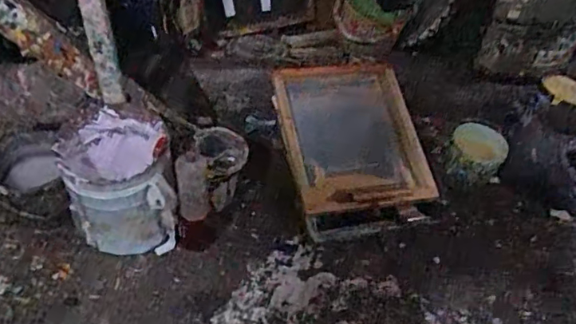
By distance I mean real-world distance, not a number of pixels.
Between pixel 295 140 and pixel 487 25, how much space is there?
811 millimetres

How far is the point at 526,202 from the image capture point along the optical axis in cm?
176.4

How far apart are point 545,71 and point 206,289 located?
1494 millimetres

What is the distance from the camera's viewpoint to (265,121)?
6.111 ft

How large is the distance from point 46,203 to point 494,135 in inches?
54.71

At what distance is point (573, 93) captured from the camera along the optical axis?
6.373ft

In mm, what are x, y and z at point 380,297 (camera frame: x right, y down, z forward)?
(270, 396, 1513)

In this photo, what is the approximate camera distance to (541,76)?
1.986 metres

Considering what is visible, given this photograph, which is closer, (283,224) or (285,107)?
(283,224)

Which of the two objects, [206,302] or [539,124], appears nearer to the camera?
[206,302]

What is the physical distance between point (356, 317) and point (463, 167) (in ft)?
1.997

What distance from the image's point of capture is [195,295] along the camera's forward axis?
147.6 cm

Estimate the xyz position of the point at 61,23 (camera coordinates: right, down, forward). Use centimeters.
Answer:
(-55.9, -34.1, 127.2)

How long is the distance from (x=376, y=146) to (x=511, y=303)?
64.7 centimetres

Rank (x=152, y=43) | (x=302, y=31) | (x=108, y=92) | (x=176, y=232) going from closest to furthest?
(x=108, y=92) → (x=176, y=232) → (x=152, y=43) → (x=302, y=31)

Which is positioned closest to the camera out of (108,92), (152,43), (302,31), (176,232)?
(108,92)

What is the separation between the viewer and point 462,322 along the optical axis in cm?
148.3

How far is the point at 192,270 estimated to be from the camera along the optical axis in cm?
151.1

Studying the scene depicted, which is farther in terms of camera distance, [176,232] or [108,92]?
[176,232]

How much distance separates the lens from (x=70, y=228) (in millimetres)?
1504

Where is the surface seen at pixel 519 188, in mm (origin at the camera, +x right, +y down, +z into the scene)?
(799, 92, 1782)

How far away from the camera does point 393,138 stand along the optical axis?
1.795 meters

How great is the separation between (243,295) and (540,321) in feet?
2.870
